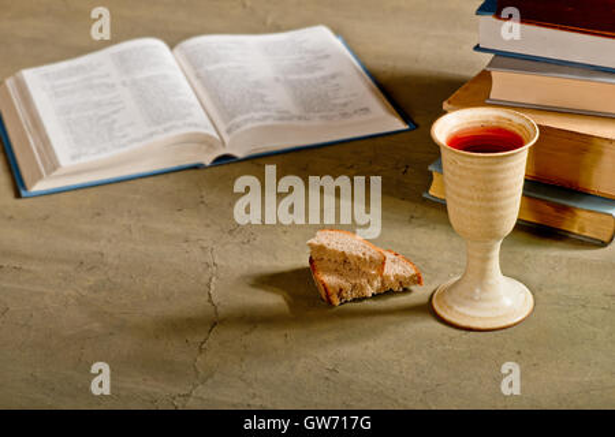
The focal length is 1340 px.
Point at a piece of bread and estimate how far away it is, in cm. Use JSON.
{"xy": [356, 268], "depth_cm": 104.7}
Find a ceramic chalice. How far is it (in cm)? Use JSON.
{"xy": [484, 212], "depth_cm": 95.8}
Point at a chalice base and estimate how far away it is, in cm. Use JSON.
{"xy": [483, 309], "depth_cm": 101.8}
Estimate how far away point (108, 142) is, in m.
1.24
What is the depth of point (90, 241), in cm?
113.9
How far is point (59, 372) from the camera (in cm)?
99.7
